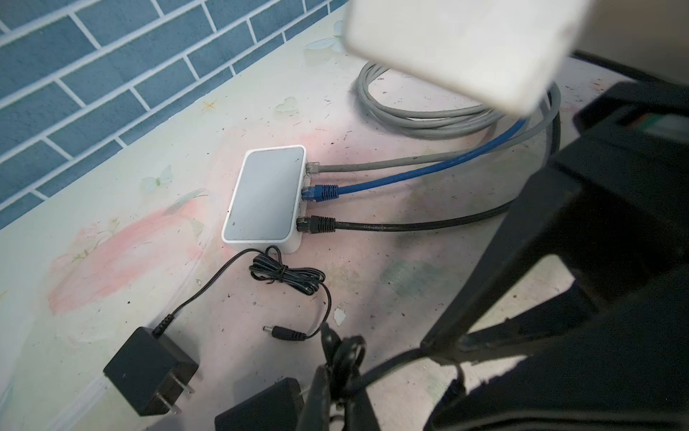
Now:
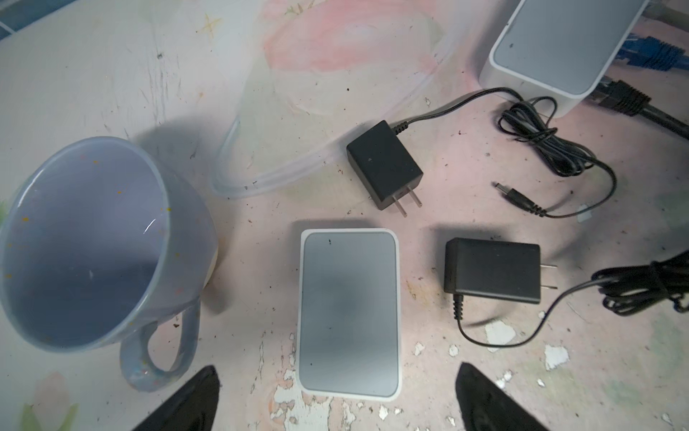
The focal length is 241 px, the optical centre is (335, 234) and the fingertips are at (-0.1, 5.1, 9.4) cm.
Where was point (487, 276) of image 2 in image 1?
out of view
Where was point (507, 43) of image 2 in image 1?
[231, 223]
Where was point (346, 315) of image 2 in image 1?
out of view
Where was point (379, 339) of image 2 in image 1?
out of view
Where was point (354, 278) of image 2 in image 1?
out of view
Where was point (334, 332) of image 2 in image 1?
out of view
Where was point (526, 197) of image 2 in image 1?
[287, 328]
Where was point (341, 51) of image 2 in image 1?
[122, 272]
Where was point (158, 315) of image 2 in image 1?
out of view
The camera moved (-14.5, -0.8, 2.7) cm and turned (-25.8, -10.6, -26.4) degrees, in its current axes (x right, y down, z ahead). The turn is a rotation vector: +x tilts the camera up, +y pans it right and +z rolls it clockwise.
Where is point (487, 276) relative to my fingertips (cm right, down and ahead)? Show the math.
In image 1: out of view, so can't triangulate
Depth by eye ≈ 15.1 cm
Right of the camera ≈ 9.5 cm
Down from the camera ≈ 2.4 cm
From the fingertips = (right, down, depth) - fingertips = (9.5, 2.4, 15.1) - (-0.1, 5.1, 9.4) = (9.6, -2.7, 5.7) cm
Between the fingers? no
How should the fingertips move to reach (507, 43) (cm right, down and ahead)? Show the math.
In image 1: (231, 223)
Lens distortion: small
With the camera's turn undone = (231, 223) rotated by (25.8, 10.6, 26.4) degrees = (310, 69)
Parallax in x = 310 - 507 = -197 px
Pixels from centre = 310 - 335 = -25 px
Depth = (focal length · move right - pixels from centre · move ahead) / parallax = (241 · (-14.5) - (-25) · 2.7) / (-197) = (-3494.5 - (-67.5)) / (-197) = -3427 / (-197) = 17.4 cm
Right of the camera ≈ 12.4 cm
Down from the camera ≈ -12.9 cm
From the fingertips = (right, down, depth) - fingertips = (12.4, -12.9, 17.4) - (-0.1, 5.1, 9.4) = (12.5, -18.0, 8.0) cm
Between the fingers? no
